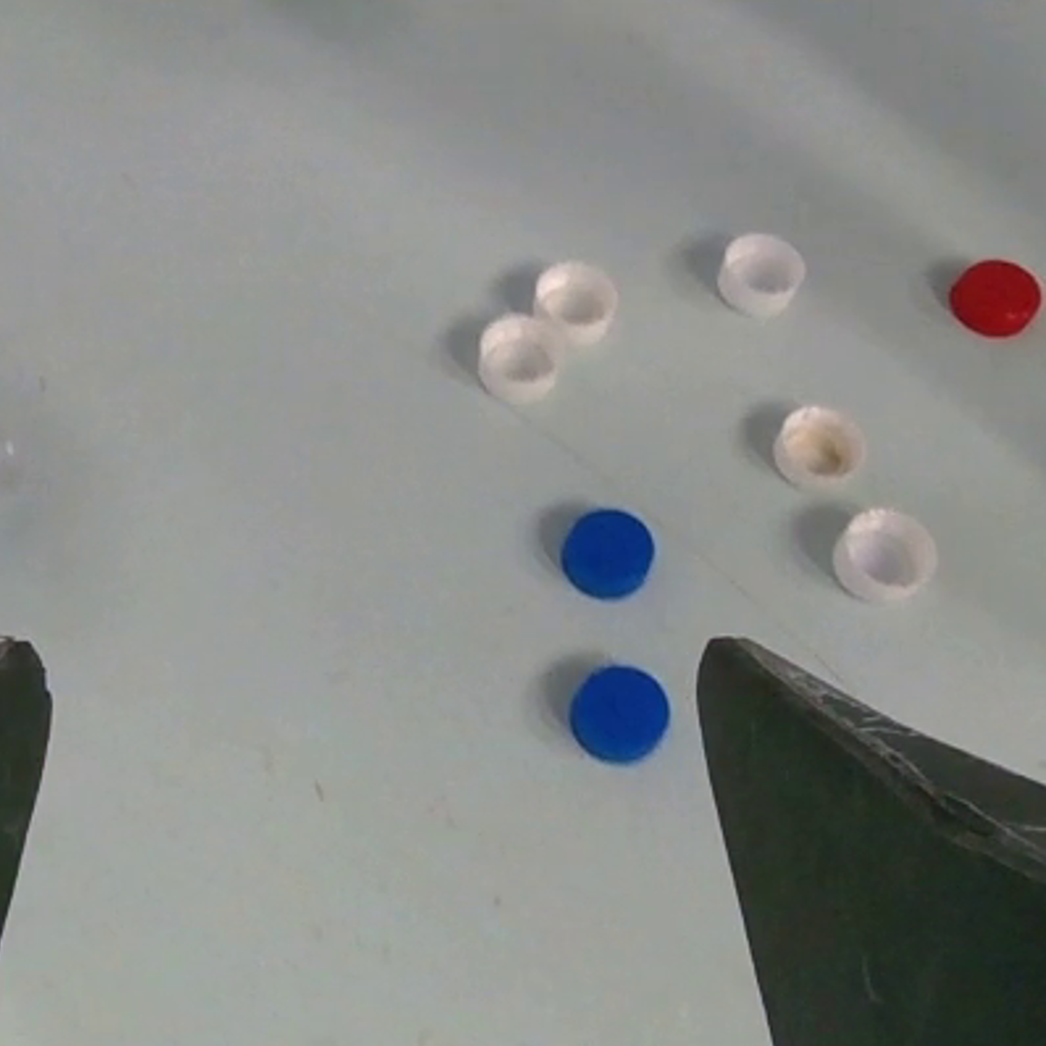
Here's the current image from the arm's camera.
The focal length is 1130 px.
The white bottle cap at x=886, y=553 has a width of 3 cm.
The width across the blue cap at x=616, y=713 works out to 3 cm.
A straight line from the white bottle cap at x=886, y=553 to the blue cap at x=616, y=713 would be 12 cm long.
